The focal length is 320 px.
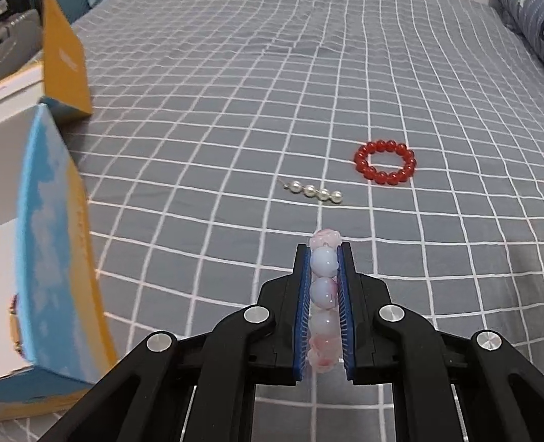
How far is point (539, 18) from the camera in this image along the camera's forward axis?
0.498 meters

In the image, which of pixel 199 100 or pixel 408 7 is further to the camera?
pixel 408 7

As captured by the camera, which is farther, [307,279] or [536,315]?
[536,315]

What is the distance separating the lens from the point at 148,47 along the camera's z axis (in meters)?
0.576

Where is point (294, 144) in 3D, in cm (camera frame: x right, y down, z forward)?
(2.6, -9.0, 36.3)

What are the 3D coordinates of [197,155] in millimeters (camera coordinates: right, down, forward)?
(-87, -72, 350)

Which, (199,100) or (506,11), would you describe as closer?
(199,100)

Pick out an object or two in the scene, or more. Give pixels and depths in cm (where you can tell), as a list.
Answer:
- pearl pin (314,192): 30.9 cm
- pink bracelet (323,295)
- bed (426,75): 50.6 cm
- open box (43,254)

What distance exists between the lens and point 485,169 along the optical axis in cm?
33.2

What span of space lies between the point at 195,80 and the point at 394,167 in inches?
13.59

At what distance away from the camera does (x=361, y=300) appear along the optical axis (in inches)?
3.22

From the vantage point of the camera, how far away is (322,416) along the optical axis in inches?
7.55

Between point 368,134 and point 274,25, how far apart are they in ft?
1.461

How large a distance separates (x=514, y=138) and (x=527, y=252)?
0.786ft

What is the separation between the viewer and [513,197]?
300 millimetres

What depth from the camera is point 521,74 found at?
1.780 feet

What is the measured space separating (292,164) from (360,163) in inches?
2.98

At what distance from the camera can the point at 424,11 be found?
0.695 metres
